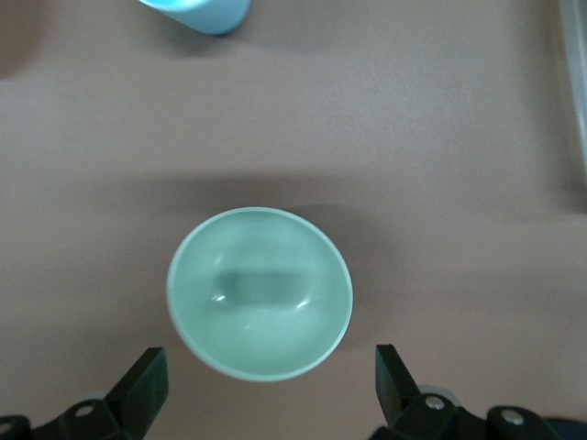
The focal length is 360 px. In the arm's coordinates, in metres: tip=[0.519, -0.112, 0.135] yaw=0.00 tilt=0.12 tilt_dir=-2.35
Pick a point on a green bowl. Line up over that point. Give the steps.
Green bowl: at (259, 291)
Where the gripper would land: (294, 261)
Offset right in the picture: about -0.031 m
Offset up in the picture: about -0.029 m
Picture right, in the arm's axes = (cos(yaw), sin(yaw)) = (cos(0.00), sin(0.00)) = (1.000, 0.000)
Picture up, in the arm's axes = (-sin(yaw), cos(yaw)) = (0.000, 1.000)
Move = offset right * picture right + offset up * picture up = -0.031 * (1.000, 0.000) + (-0.029) * (0.000, 1.000) = (-0.031, -0.029) m
New position = tip + move = (0.519, -0.112) + (-0.031, -0.029) = (0.488, -0.141) m
Length of the move = sqrt((-0.031)^2 + (-0.029)^2) = 0.042 m
Lined up to begin with (within 0.02 m)? 0.042 >= 0.02, so no
